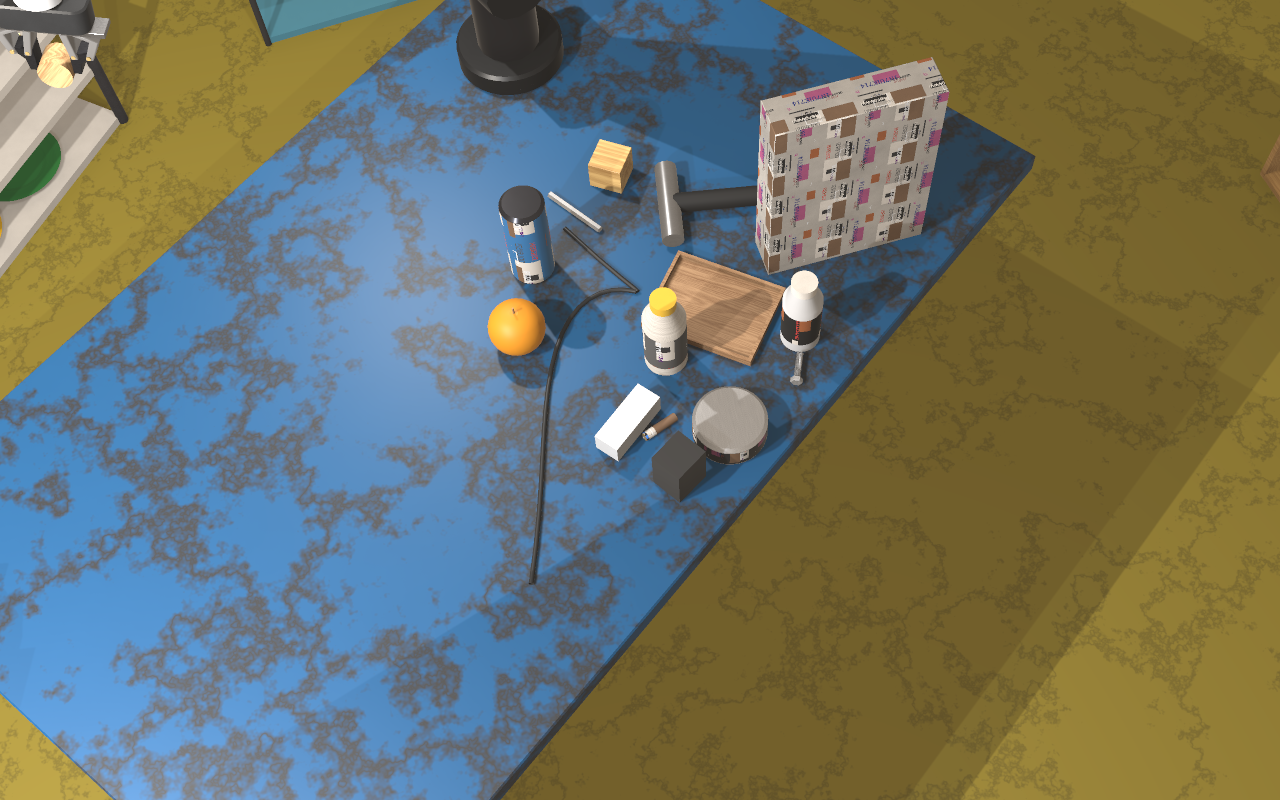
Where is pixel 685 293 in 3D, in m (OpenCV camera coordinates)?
(0.054, -0.127, 1.851)

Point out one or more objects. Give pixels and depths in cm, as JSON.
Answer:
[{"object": "cube", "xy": [610, 166], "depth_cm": 189.7}, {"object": "cylinder", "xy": [56, 66], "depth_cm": 155.2}]

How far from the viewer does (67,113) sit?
120.13 inches

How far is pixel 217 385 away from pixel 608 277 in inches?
18.78

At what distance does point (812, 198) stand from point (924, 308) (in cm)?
107.5

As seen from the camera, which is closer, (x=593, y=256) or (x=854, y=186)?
(x=854, y=186)

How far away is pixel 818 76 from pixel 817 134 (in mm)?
383

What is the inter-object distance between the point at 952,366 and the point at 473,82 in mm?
1094

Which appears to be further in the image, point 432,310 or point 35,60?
point 432,310

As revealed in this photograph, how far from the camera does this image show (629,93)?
200.3 centimetres

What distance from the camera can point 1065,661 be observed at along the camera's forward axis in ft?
8.052

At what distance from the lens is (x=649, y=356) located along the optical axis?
178.0 cm

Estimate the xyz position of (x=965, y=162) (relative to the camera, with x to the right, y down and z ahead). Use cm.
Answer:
(40.3, -29.4, 192.8)

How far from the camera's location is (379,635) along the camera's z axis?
166.6cm

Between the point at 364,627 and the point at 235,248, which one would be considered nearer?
the point at 364,627

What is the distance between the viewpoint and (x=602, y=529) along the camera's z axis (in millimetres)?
1714

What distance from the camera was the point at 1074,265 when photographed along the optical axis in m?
2.803

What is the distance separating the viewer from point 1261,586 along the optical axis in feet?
8.199
